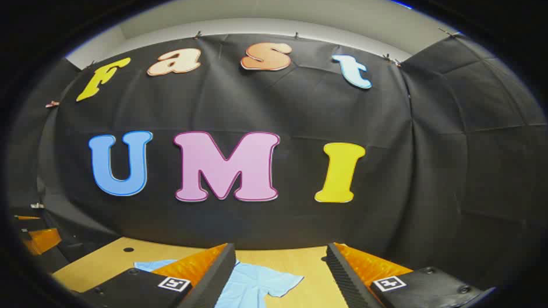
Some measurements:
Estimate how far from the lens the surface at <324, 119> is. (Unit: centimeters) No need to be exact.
81 cm

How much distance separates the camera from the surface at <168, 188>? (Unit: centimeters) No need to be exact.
71 cm

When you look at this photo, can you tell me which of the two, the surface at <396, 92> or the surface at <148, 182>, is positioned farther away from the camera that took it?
The surface at <396, 92>

